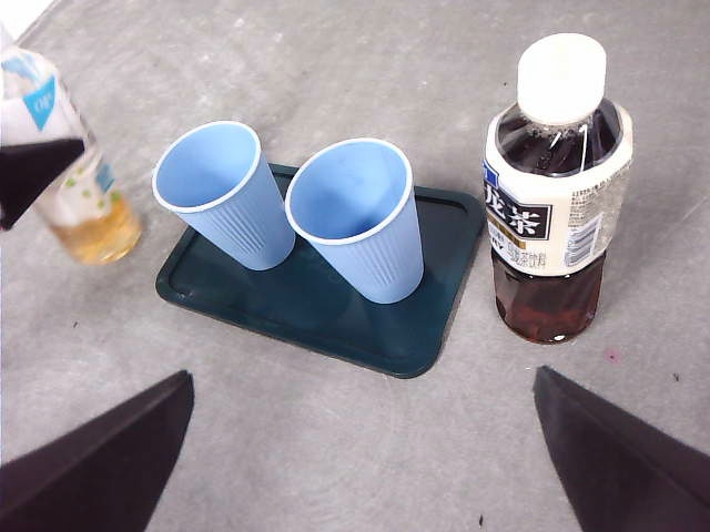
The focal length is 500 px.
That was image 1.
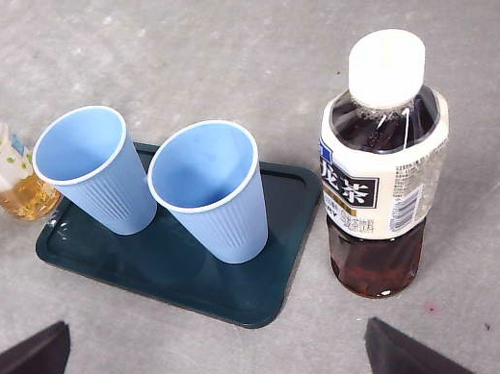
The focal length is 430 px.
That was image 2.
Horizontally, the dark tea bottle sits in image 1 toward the right.
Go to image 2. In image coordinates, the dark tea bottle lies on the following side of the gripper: right.
